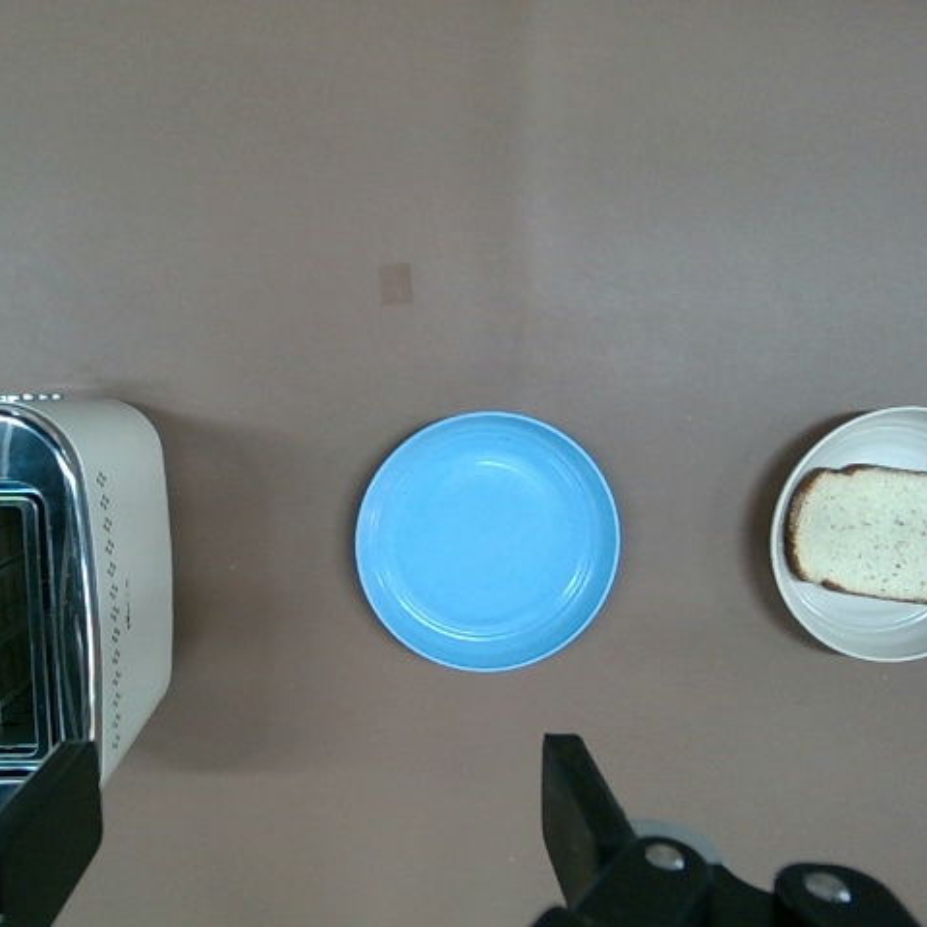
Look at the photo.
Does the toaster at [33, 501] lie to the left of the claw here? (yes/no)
Yes.

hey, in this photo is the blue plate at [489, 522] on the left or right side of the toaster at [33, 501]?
Right.

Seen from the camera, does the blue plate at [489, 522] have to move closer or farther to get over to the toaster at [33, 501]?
Closer.

